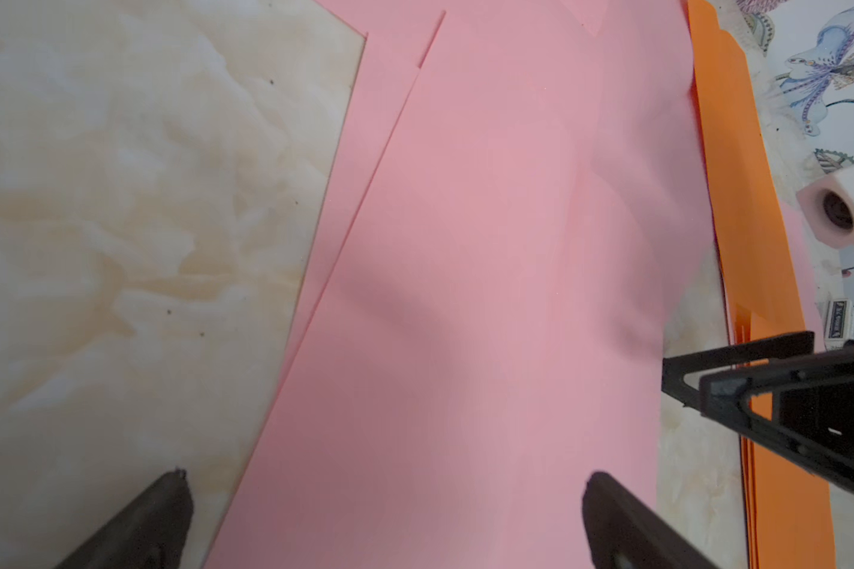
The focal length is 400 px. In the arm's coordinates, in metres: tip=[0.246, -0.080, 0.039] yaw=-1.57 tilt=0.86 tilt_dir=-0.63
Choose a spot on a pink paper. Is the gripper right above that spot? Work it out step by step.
Pink paper: at (386, 74)
Spot straight below the gripper: (329, 467)
Gap right in the image ≈ 0.018 m
Gap up in the image ≈ 0.127 m
Image right, in the arm's axes = (cos(yaw), sin(yaw)) = (cos(-1.57), sin(-1.57)) = (0.001, -1.000)
Image up, in the arm's axes = (-sin(yaw), cos(yaw)) = (1.000, 0.001)
Move = gap right × image right + gap up × image up = 0.018 × (0.001, -1.000) + 0.127 × (1.000, 0.001) = (0.127, -0.018) m
Target = tip + move = (0.246, -0.080) + (0.127, -0.018) = (0.373, -0.098) m
Distance to move = √(0.127² + (-0.018)²) = 0.128 m
Lined up (within 0.02 m)? 0.128 ≥ 0.02, so no
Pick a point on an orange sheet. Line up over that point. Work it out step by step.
Orange sheet: at (790, 511)
Spot straight below the gripper: (329, 467)
Gap right in the image ≈ 0.410 m
Gap up in the image ≈ -0.086 m
Image right, in the arm's axes = (cos(yaw), sin(yaw)) = (cos(-1.57), sin(-1.57)) = (0.001, -1.000)
Image up, in the arm's axes = (-sin(yaw), cos(yaw)) = (1.000, 0.001)
Move = gap right × image right + gap up × image up = 0.410 × (0.001, -1.000) + (-0.086) × (1.000, 0.001) = (-0.086, -0.410) m
Target = tip + move = (0.246, -0.080) + (-0.086, -0.410) = (0.160, -0.490) m
Distance to move = √((-0.086)² + (-0.410)²) = 0.419 m
Lined up before the move (within 0.02 m)? 0.419 ≥ 0.02, so no
